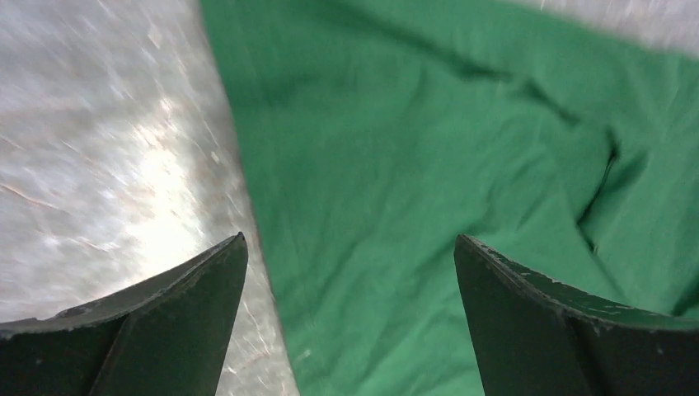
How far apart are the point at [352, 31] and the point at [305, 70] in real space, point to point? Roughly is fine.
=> 40 mm
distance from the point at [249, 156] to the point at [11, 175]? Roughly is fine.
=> 122 mm
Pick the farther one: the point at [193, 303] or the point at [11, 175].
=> The point at [11, 175]
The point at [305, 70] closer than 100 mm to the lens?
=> No
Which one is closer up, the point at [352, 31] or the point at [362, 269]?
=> The point at [352, 31]
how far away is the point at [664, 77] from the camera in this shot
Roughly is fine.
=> 332 mm
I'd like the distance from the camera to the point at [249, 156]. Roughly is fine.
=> 223 mm
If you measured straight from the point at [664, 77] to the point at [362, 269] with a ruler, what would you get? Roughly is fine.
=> 338 mm
